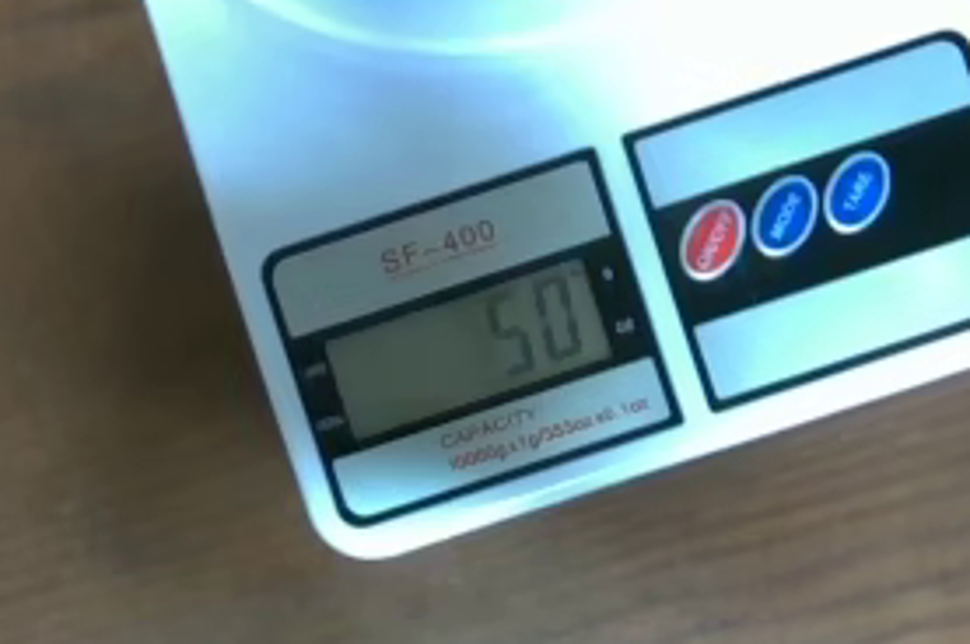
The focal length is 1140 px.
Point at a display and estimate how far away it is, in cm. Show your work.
Location: (495, 341)
Opposite edges: (342, 392), (598, 307)
Size in pixels = sqrt((598 - 342)^2 + (392 - 307)^2) = 270 px
Real size: about 5.1 cm
Depth = focal length * real size / size in pixels = 1140 * 5.1 / 270 = 21.5 cm
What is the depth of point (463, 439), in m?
0.217
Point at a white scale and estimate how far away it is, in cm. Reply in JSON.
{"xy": [628, 190], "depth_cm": 21.6}
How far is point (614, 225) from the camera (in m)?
0.216
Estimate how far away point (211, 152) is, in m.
0.220
